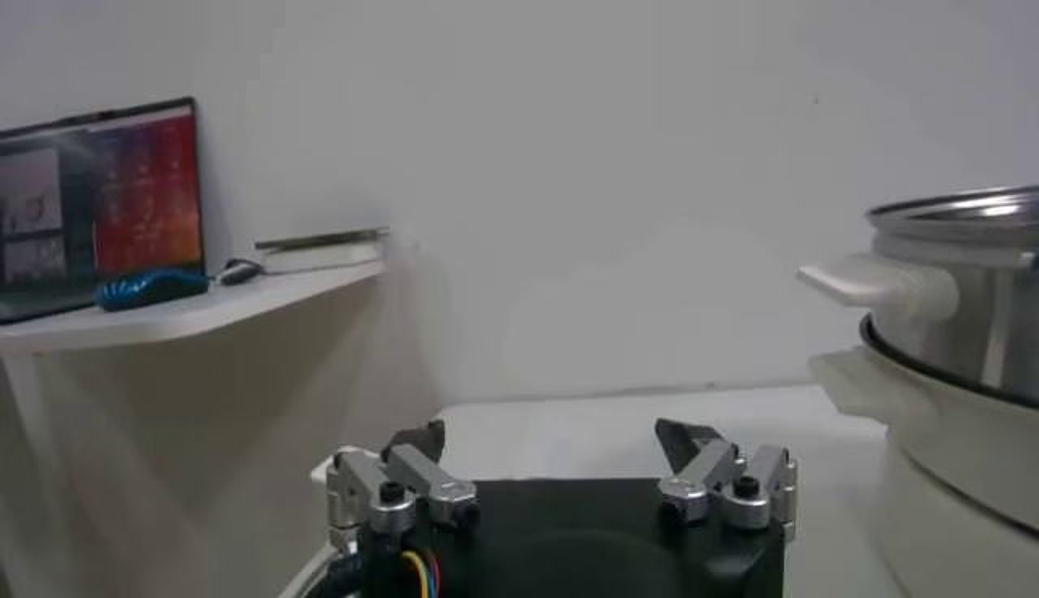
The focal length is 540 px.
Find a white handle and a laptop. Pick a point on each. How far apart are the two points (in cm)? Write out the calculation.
White handle: pixel (870, 281), depth ≈ 25.3 cm
Laptop: pixel (99, 171), depth ≈ 76.1 cm
Offset in the image plane ≈ 79.9 cm
Depth offset = 76.1 - 25.3 = 50.8 cm
Distance = √(offset in the image plane² + depth offset²) = √(79.9² + 50.8²) = 94.7 cm
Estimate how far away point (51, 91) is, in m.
0.771
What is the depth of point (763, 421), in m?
0.561
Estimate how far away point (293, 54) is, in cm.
69.4
